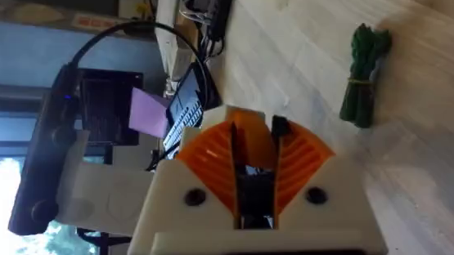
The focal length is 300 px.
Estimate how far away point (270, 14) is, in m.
0.538
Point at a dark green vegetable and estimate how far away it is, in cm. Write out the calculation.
Pixel: (361, 74)
Endpoints: (352, 122), (374, 30)
Span in the image = sqrt((374 - 352)**2 + (122 - 30)**2) = 95 px
Real span ~ 9.4 cm
Depth = focal length * real span / span in the image = 300 * 9.4 / 95 = 29.7 cm
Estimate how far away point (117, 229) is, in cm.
25.2
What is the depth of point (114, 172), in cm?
26.3
